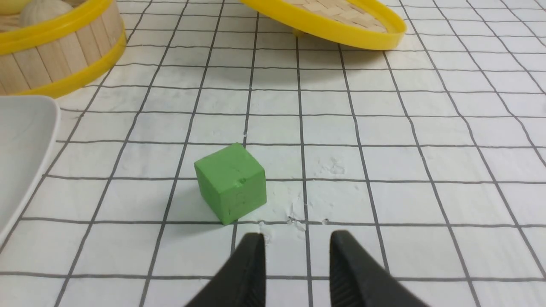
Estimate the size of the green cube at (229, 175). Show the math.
Real span ≈ 4.6 cm
Opposite edges: (216, 152), (249, 212)
Apparent span = √((249 − 216)² + (212 − 152)²) = 68 px
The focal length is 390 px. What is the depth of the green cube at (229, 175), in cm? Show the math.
Distance from the camera = focal length × real span / apparent span = 390 × 4.6 / 68 = 26.4 cm
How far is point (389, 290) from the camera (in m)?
0.082
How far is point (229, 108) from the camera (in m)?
0.358
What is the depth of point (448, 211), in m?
0.272
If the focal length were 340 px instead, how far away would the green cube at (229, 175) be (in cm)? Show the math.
Distance from the camera = focal length × real span / apparent span = 340 × 4.6 / 68 = 23.0 cm
